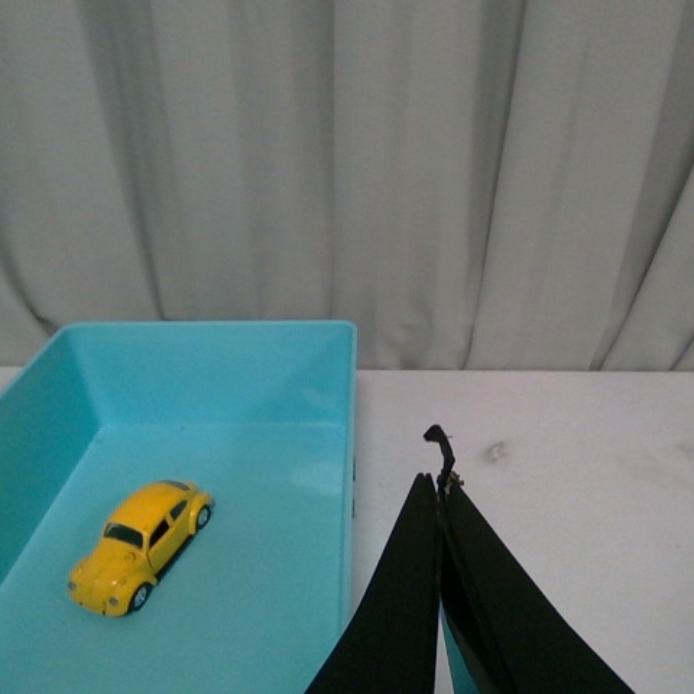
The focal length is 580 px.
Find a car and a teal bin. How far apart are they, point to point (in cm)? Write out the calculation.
Car: pixel (164, 513), depth ≈ 37.9 cm
Teal bin: pixel (26, 506), depth ≈ 40.5 cm
Offset across the image ≈ 10.8 cm
Depth offset = 40.5 - 37.9 = 2.6 cm
Straight-line distance = sqrt(offset across the image^2 + depth offset^2) = sqrt(10.8^2 + 2.6^2) = 11.1 cm
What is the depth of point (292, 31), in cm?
41.9
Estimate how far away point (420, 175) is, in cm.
47.1
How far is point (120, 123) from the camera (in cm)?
45.0
